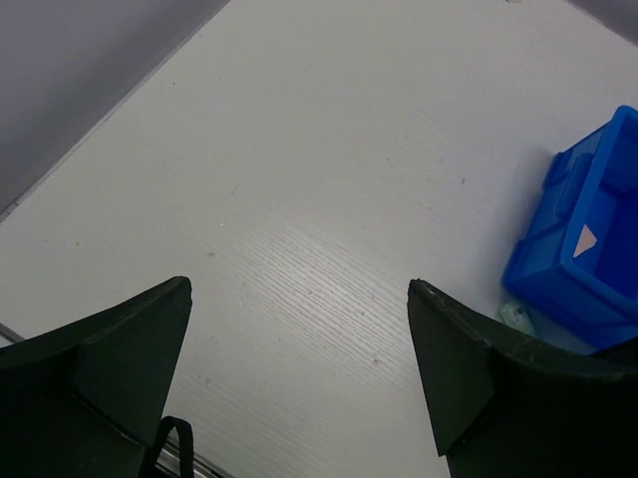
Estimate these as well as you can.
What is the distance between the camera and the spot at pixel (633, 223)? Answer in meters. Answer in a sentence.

The spot at pixel (633, 223) appears at a camera distance of 0.399 m.

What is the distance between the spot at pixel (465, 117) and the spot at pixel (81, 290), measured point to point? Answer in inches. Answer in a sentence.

A string stretched from the spot at pixel (465, 117) to the spot at pixel (81, 290) would measure 16.3 in.

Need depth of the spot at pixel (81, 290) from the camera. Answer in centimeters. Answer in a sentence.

From where the picture was taken, the spot at pixel (81, 290) is about 30.8 cm away.

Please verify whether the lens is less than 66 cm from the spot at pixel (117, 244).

yes

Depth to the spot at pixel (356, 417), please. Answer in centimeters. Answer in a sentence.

In this image, the depth of the spot at pixel (356, 417) is roughly 32.0 cm.

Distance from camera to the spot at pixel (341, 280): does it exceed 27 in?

no

